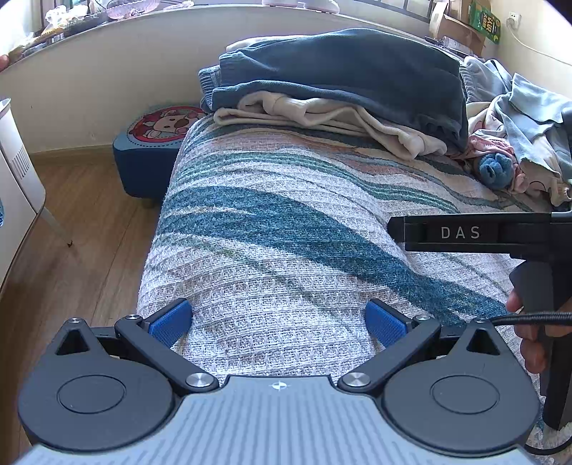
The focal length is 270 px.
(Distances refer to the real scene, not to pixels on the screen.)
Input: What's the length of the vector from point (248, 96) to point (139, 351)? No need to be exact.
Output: 24 cm
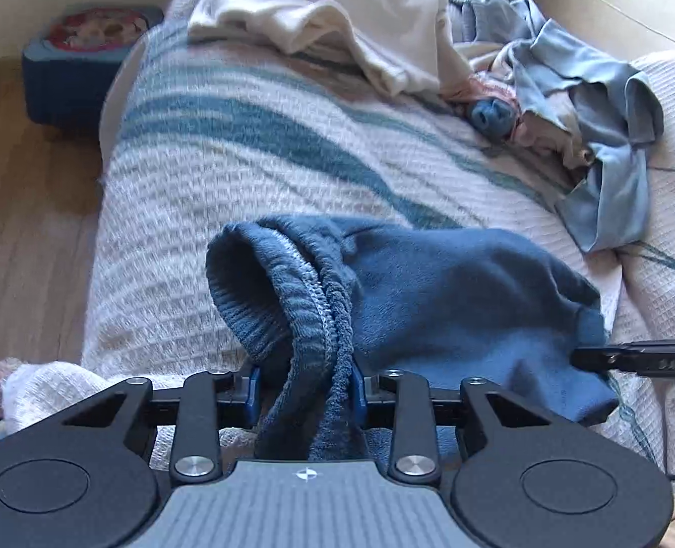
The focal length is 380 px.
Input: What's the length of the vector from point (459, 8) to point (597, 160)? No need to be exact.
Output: 31 cm
